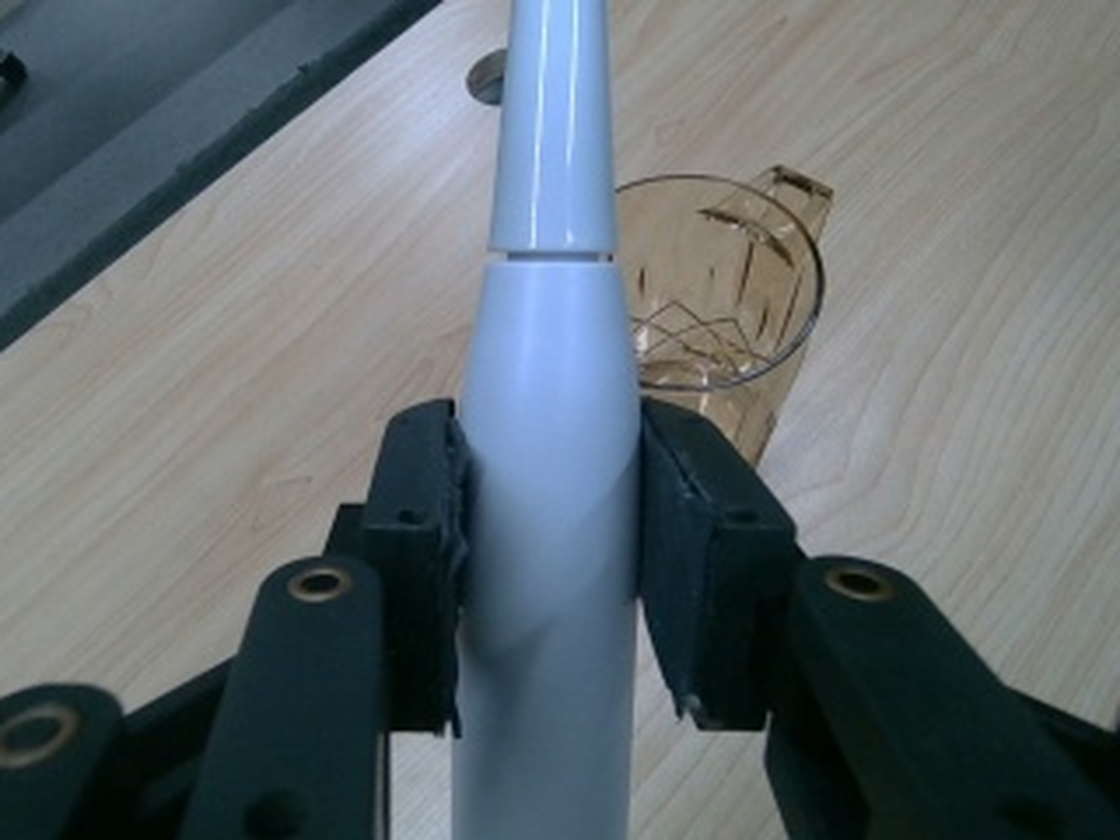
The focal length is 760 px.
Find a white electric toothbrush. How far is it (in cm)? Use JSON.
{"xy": [551, 411], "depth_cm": 9.1}
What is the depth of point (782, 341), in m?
0.25
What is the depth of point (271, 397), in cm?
34.7
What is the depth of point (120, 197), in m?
1.36
